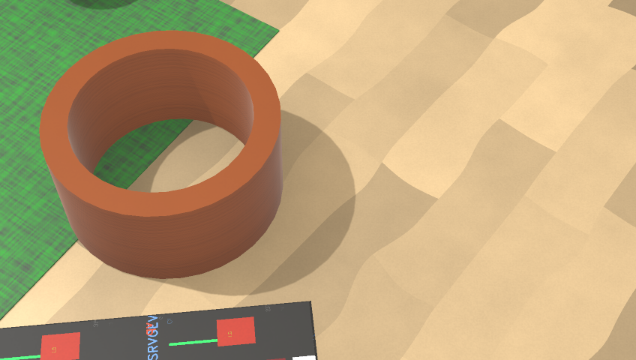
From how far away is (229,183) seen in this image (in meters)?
0.354

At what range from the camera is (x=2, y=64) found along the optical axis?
1.485ft

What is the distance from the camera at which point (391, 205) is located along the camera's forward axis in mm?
408

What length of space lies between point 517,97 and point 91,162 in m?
0.206

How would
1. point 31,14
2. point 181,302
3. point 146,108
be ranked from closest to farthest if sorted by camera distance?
point 181,302
point 146,108
point 31,14

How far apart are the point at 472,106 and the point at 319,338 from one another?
14.4 cm

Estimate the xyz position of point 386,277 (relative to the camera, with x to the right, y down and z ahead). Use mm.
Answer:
(29, 41, 387)

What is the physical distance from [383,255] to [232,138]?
9.3 cm

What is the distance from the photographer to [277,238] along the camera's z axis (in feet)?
1.303

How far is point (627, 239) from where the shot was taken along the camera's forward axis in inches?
15.72

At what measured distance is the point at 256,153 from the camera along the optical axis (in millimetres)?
363

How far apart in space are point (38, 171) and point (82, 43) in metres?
0.081

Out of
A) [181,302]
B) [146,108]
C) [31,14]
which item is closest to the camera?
[181,302]

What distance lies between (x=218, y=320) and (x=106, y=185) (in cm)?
8.0

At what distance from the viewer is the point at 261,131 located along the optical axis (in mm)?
369

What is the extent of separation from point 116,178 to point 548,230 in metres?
0.195

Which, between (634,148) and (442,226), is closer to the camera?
(442,226)

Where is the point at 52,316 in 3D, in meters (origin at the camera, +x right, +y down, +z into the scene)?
(-0.109, 0.056, 0.374)

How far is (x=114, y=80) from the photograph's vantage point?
39.8 cm

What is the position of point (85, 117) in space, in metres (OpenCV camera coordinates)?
(-0.100, -0.027, 0.393)

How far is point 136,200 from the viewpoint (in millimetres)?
349

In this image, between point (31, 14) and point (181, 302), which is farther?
point (31, 14)
